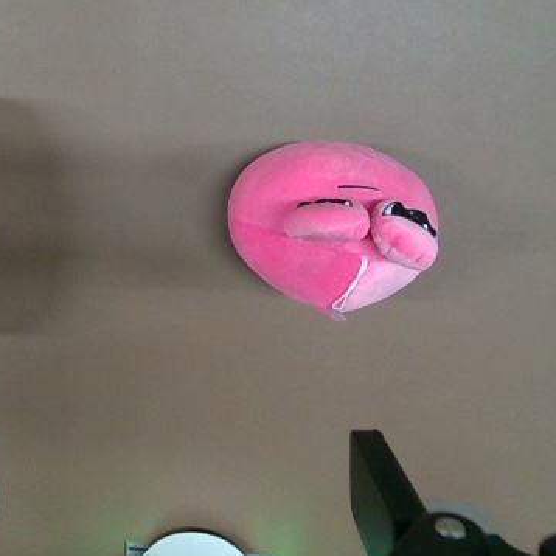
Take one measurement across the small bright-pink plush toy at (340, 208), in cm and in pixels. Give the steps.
True size: about 14.8 cm
Edges: (295, 299), (370, 149)
Size in the image = sqrt((370 - 295)^2 + (299 - 149)^2) = 168 px
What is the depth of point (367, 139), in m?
0.601
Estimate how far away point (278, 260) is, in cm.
51.7
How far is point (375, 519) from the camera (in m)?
0.126
